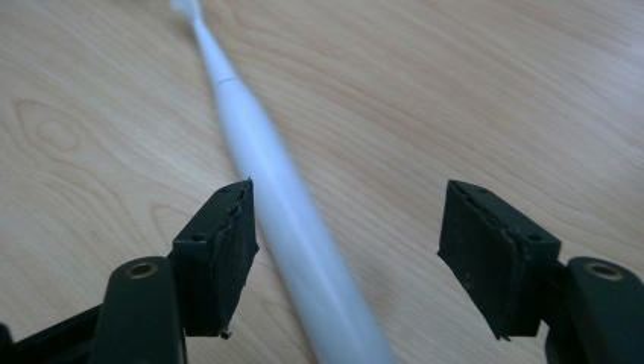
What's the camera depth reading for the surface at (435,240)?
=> 6.1 inches
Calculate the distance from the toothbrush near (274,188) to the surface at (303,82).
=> 3.2 inches
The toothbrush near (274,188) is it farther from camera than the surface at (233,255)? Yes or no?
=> yes
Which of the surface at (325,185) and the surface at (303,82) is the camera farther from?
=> the surface at (303,82)
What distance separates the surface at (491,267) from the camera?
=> 3.0 inches
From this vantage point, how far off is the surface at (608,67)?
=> 8.6 inches
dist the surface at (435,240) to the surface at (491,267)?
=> 3.3 inches
